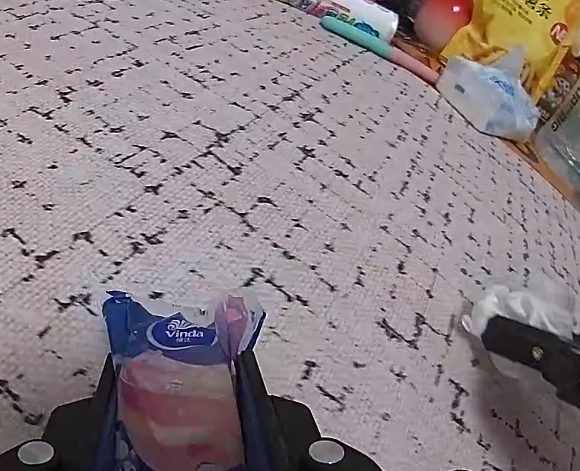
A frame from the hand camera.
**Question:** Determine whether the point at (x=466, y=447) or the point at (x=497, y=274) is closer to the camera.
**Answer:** the point at (x=466, y=447)

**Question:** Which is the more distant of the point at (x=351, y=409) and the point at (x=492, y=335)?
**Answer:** the point at (x=492, y=335)

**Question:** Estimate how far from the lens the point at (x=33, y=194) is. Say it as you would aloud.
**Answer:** seventeen centimetres

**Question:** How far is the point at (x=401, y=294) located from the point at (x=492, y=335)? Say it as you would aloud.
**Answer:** five centimetres

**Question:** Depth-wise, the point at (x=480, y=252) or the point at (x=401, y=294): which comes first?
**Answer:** the point at (x=401, y=294)

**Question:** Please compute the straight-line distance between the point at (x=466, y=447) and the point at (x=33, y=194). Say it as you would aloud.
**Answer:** twenty-three centimetres

